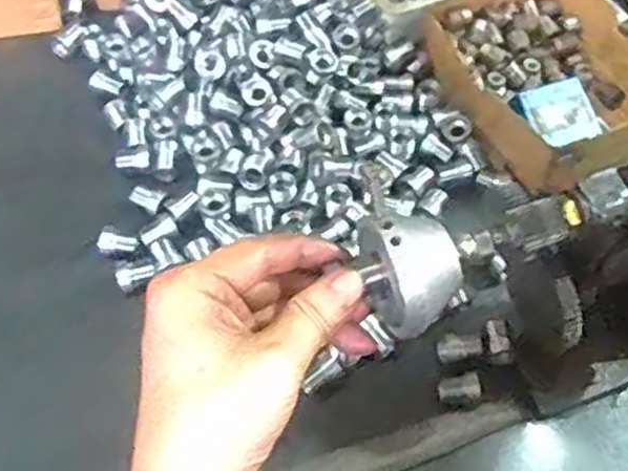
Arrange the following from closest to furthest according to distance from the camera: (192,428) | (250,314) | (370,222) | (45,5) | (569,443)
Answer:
(192,428) → (250,314) → (569,443) → (370,222) → (45,5)

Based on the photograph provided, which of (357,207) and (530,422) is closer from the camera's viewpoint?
(530,422)

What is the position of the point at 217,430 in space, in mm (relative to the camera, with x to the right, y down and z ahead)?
(-34, 69, 287)

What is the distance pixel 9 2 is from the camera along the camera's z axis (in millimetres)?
604

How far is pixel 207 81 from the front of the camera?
57.1 cm

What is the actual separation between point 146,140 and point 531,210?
0.308 metres

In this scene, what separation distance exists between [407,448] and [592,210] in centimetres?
18.2

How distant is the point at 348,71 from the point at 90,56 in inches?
8.00

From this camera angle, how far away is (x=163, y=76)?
1.913ft

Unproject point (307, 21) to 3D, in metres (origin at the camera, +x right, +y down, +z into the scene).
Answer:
(-0.005, -0.160, 0.590)

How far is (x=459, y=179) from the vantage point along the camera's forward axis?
0.554 m

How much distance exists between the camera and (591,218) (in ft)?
1.146

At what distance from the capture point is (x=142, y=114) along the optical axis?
0.574 metres

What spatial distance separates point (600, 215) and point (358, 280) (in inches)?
4.55

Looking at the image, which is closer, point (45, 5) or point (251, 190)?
point (251, 190)

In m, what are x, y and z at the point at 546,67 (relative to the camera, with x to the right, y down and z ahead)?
(0.183, -0.132, 0.615)

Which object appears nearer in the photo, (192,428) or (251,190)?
(192,428)

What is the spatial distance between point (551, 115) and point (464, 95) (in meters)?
0.064

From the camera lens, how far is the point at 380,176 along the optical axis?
54.9cm

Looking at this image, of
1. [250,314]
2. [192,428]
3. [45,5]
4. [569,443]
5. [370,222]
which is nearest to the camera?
[192,428]

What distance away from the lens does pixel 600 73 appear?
612mm

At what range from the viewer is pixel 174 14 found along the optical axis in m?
0.599

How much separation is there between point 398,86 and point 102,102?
0.729 ft
